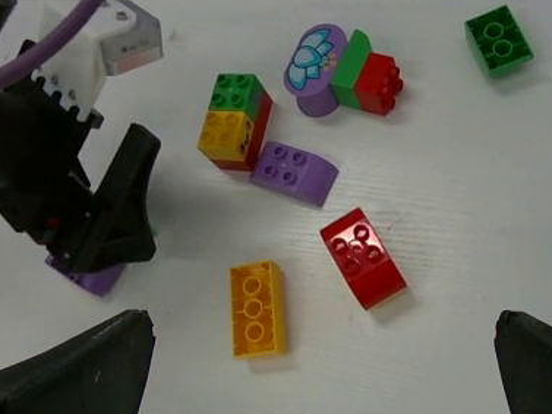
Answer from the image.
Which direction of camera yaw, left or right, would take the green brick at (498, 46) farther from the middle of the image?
Left.

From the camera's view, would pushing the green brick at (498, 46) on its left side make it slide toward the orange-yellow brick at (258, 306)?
No.

